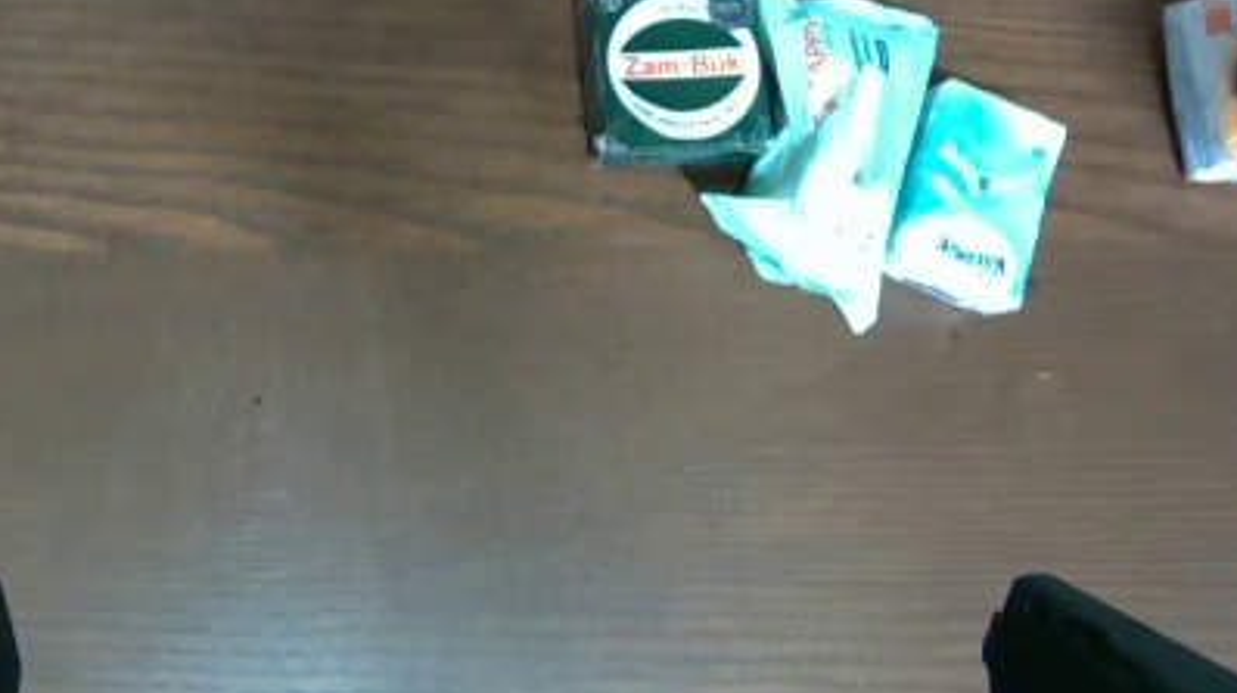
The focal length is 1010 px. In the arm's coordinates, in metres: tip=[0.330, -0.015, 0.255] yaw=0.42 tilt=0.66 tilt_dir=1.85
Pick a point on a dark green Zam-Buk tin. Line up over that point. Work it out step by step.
Dark green Zam-Buk tin: pixel (682, 100)
Going straight down, the gripper lands at: (403, 519)
Offset right in the picture ≈ 0.093 m
Offset up in the picture ≈ 0.148 m
Picture right, in the arm's axes = (cos(yaw), sin(yaw)) = (cos(0.42), sin(0.42)) = (0.913, 0.408)
Picture up, in the arm's axes = (-sin(yaw), cos(yaw)) = (-0.408, 0.913)
Move = offset right · picture right + offset up · picture up = 0.093 · (0.913, 0.408) + 0.148 · (-0.408, 0.913) = (0.025, 0.173) m
Goal = tip + move = (0.330, -0.015) + (0.025, 0.173) = (0.355, 0.158) m
Distance to move = √(0.025² + 0.173²) = 0.175 m
Lined up already (within 0.02 m)? 0.175 ≥ 0.02, so no
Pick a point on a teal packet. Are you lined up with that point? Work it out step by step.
Teal packet: pixel (986, 156)
Going straight down, the gripper lands at: (403, 519)
Offset right in the picture ≈ 0.205 m
Offset up in the picture ≈ 0.131 m
Picture right, in the arm's axes = (cos(yaw), sin(yaw)) = (cos(0.42), sin(0.42)) = (0.913, 0.408)
Picture up, in the arm's axes = (-sin(yaw), cos(yaw)) = (-0.408, 0.913)
Move = offset right · picture right + offset up · picture up = 0.205 · (0.913, 0.408) + 0.131 · (-0.408, 0.913) = (0.134, 0.203) m
Goal = tip + move = (0.330, -0.015) + (0.134, 0.203) = (0.464, 0.188) m
Distance to move = √(0.134² + 0.203²) = 0.243 m
Lined up (within 0.02 m)? 0.243 ≥ 0.02, so no
